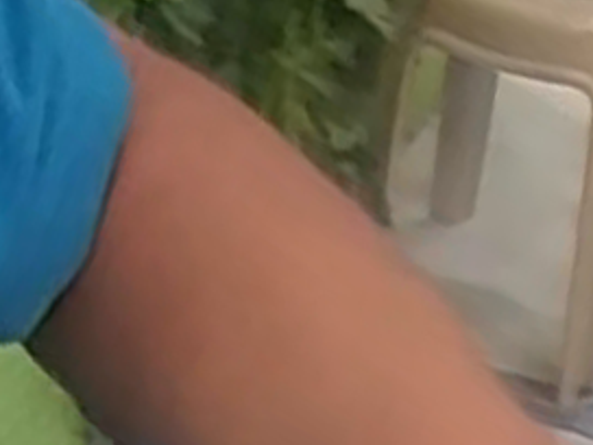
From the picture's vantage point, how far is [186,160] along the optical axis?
0.44 meters

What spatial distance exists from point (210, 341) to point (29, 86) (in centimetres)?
7.7

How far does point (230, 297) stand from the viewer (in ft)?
1.38

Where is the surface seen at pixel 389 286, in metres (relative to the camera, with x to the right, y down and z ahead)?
(0.025, 0.017, 0.433)

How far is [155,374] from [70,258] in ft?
0.12

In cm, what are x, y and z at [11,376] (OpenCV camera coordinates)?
(-24.7, 13.7, 145.9)

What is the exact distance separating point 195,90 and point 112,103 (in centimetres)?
3.3

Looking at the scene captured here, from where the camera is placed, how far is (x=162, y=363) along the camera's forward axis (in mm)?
434

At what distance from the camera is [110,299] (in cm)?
44.6

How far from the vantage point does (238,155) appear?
451 millimetres

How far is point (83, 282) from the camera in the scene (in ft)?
1.48

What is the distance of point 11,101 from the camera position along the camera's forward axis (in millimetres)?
406

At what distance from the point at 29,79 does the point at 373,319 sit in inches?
4.11

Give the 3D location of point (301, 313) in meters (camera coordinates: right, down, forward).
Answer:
(0.001, 0.024, 0.419)

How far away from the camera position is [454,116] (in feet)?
6.94

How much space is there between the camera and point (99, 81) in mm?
438

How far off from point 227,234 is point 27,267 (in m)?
0.05
